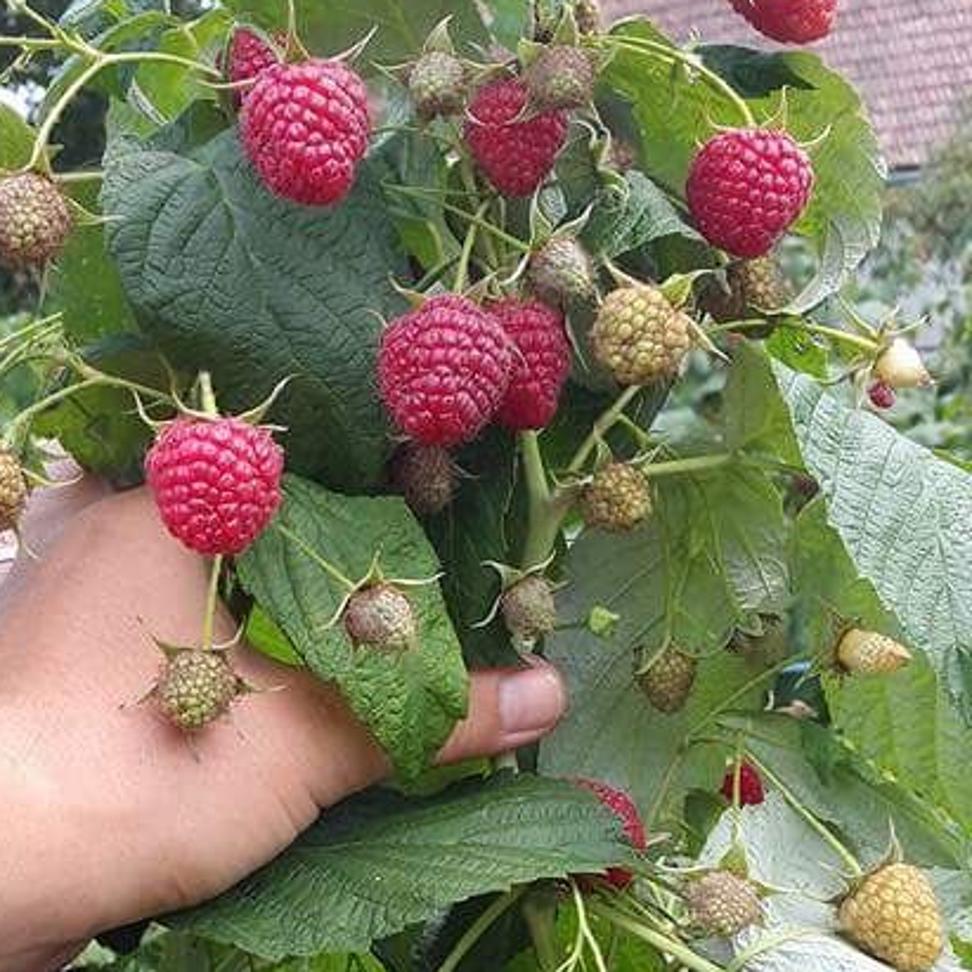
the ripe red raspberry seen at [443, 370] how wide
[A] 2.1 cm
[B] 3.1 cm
A

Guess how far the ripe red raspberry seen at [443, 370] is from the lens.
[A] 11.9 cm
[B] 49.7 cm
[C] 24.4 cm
B

